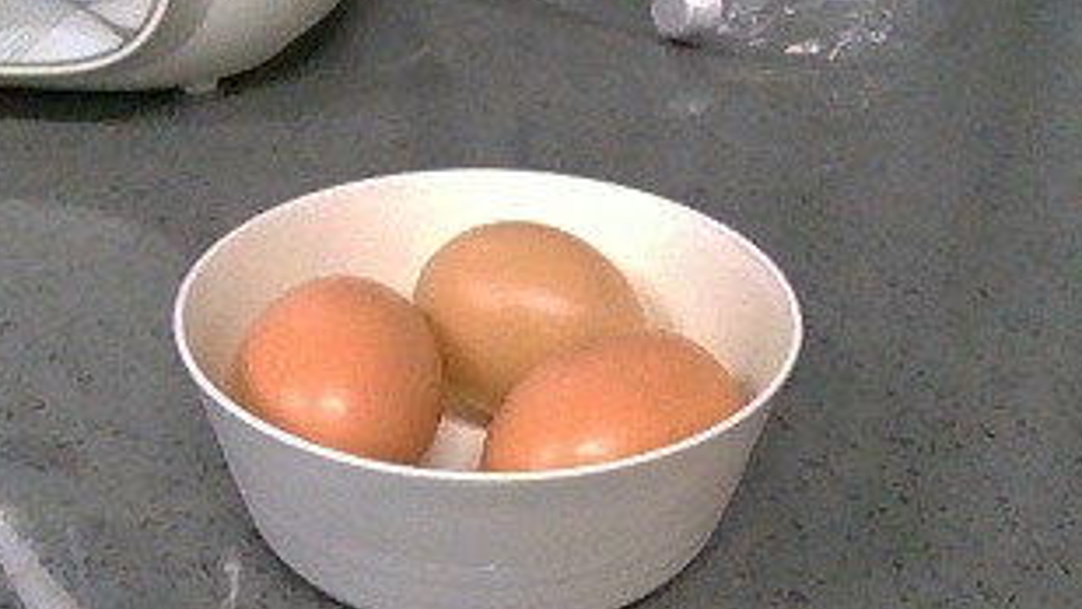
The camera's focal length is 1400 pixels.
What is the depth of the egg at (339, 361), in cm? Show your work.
Physical size ≈ 4.1 cm
Edges: (248, 331), (444, 396)
Apparent size = sqrt((444 - 248)^2 + (396 - 331)^2) = 206 px
Depth = focal length * physical size / apparent size = 1400 * 4.1 / 206 = 27.9 cm
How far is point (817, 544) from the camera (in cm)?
28.4
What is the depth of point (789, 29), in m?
0.539
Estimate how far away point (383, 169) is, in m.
0.444
